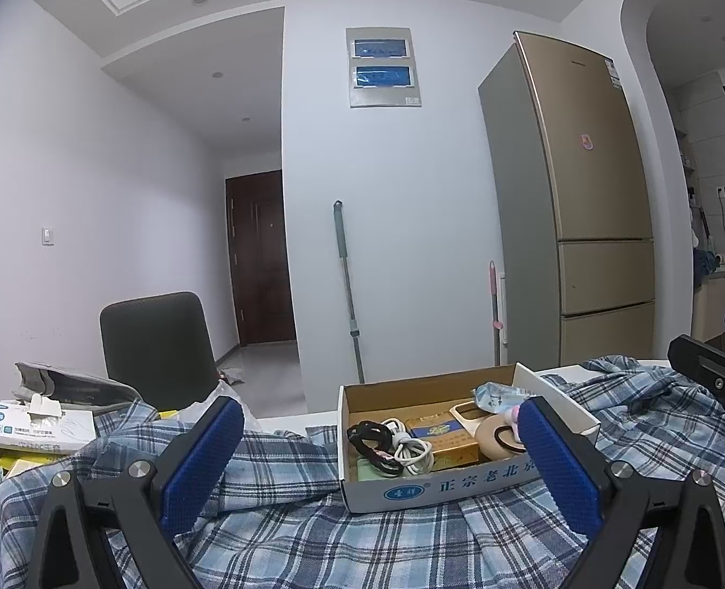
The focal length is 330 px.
Query: What depth would a depth sensor at the camera report for point (358, 320)?
A: 0.4 metres
B: 0.7 metres
C: 1.4 metres
D: 0.2 metres
Result: C
Query: distance from camera to point (375, 271)?
A: 0.3 metres
B: 1.4 metres
C: 0.7 metres
Result: B
Query: Say the depth of point (546, 109).
A: 1.7 metres
B: 0.9 metres
C: 0.4 metres
Result: B
Query: Please tell me the depth of point (318, 82) as seen from the camera.
A: 1.3 metres
B: 5.5 metres
C: 2.7 metres
Result: A
Query: How far is point (390, 295) from where the picture was taken?
A: 13.1 metres
B: 6.2 metres
C: 1.4 metres
D: 2.9 metres
Result: C
